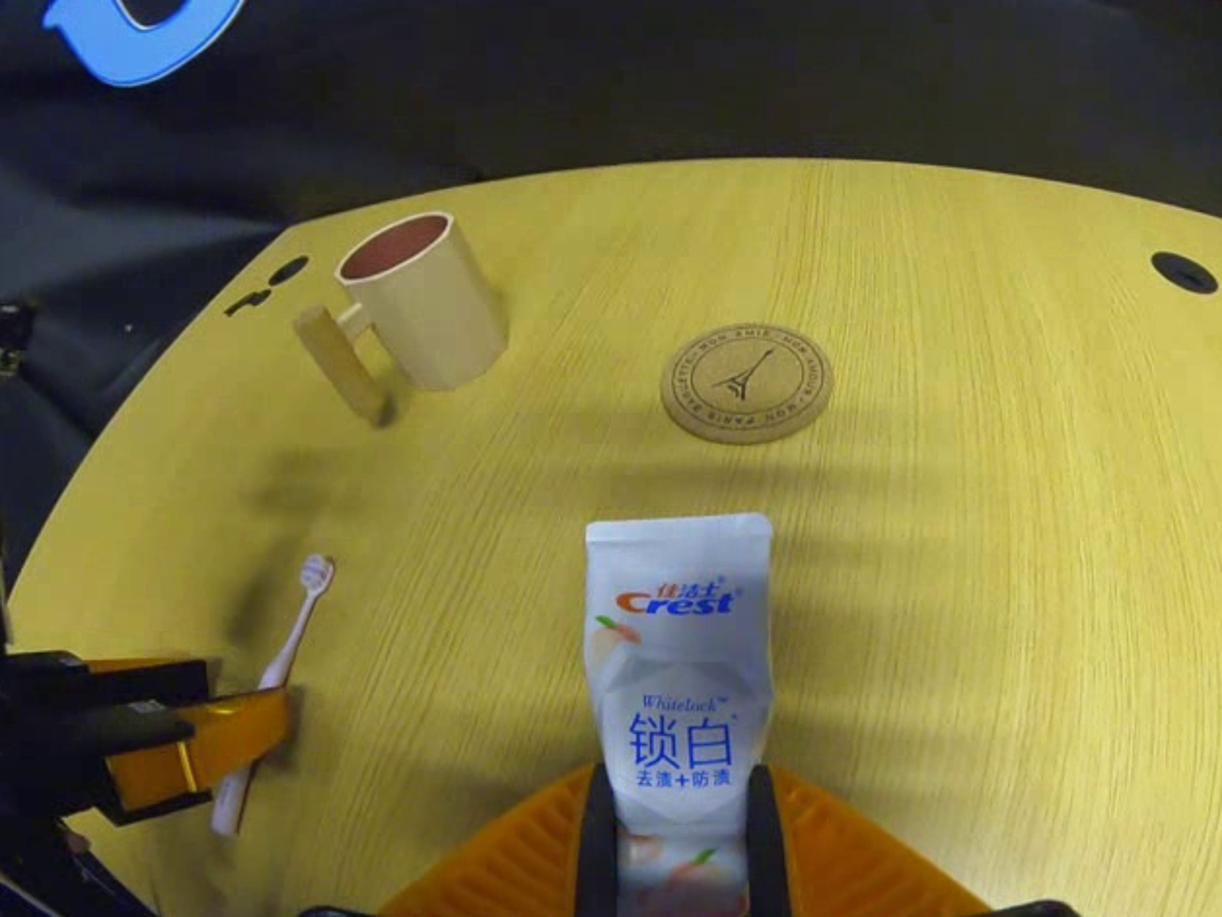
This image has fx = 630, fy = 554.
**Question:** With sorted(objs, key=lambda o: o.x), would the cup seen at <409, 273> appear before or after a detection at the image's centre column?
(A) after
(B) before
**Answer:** (B) before

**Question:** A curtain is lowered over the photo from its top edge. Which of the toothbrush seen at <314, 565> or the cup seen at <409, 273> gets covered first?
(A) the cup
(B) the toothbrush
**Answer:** (A) the cup

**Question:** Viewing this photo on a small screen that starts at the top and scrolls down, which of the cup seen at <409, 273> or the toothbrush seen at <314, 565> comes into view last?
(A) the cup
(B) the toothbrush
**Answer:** (B) the toothbrush

